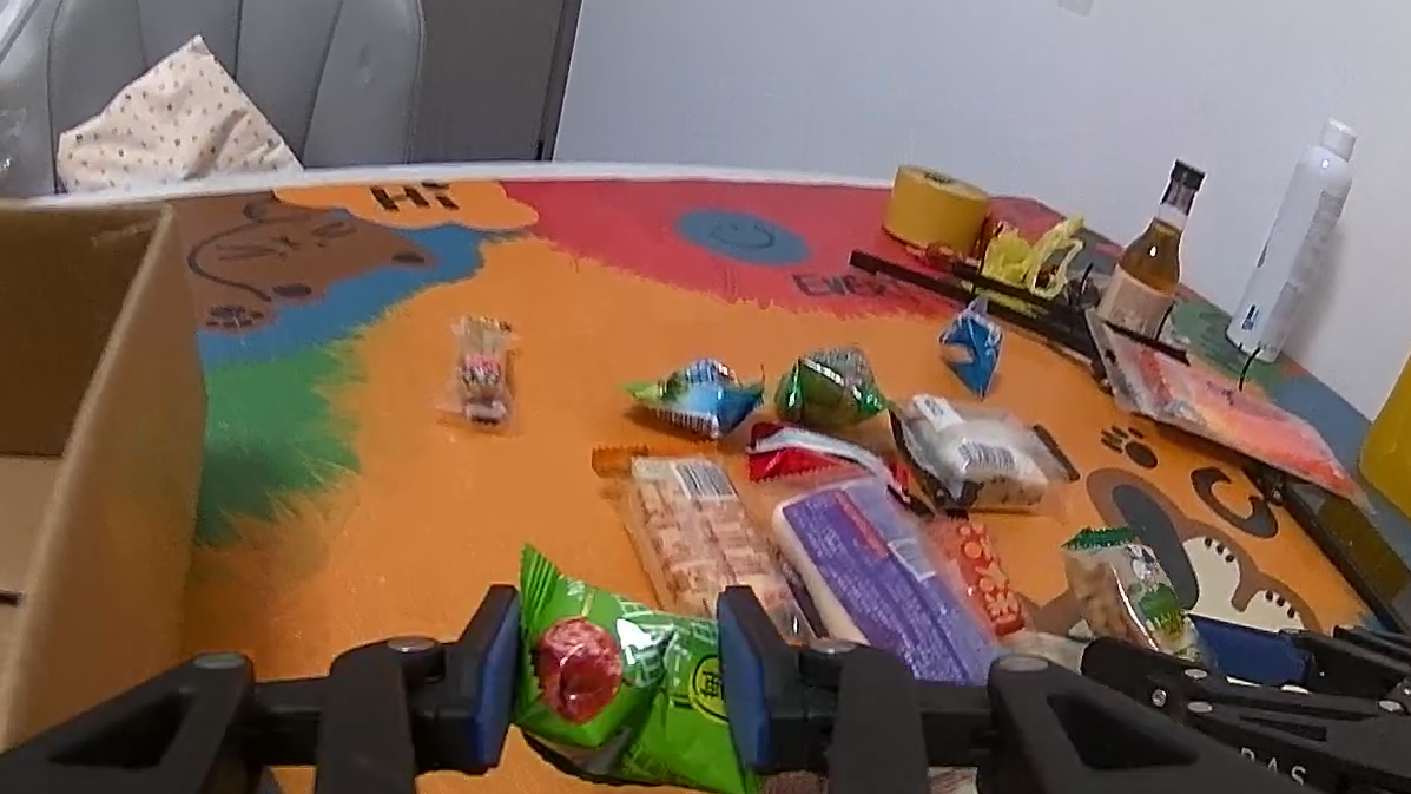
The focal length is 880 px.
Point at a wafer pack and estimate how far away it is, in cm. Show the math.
Position in the image: (701, 531)
Edge pixels: (648, 576), (755, 527)
Span in pixels = √((755 - 648)² + (576 - 527)²) = 118 px
Actual span ≈ 4.0 cm
Distance = focal length · actual span / span in pixels = 880 · 4.0 / 118 = 29.8 cm
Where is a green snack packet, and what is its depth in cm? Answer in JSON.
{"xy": [632, 694], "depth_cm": 13.5}
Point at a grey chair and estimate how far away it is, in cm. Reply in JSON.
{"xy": [232, 45], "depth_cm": 96.2}
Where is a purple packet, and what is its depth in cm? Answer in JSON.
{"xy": [881, 572], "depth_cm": 27.3}
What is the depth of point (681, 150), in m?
1.696
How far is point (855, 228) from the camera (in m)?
0.666
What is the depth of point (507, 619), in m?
0.131
